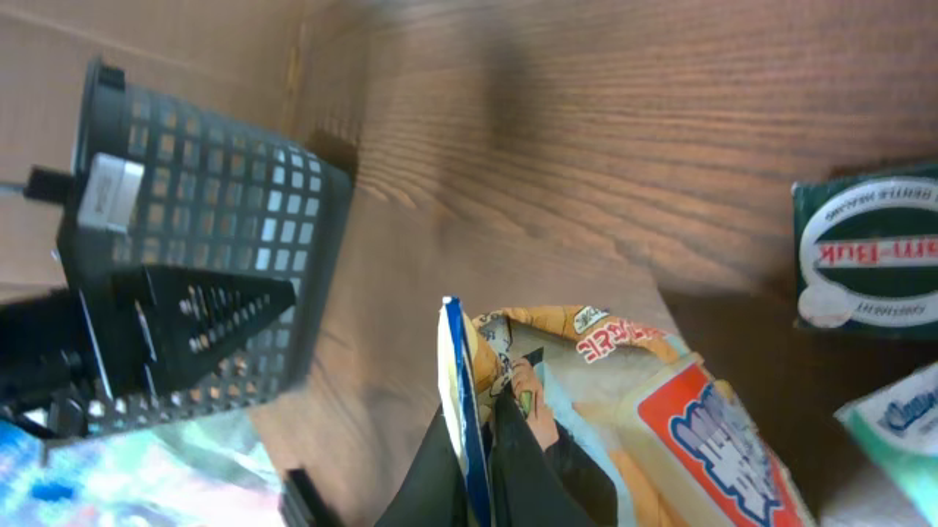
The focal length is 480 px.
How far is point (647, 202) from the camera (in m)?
0.28
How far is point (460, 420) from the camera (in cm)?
7.6
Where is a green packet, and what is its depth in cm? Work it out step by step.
Position in the image: (868, 214)
Edges: (865, 176), (865, 333)
Span in pixels = 333 − 176 = 157 px
Actual span ≈ 6.1 cm
Depth = focal length × actual span ÷ span in pixels = 480 × 6.1 ÷ 157 = 18.6 cm
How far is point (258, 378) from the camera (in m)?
0.62
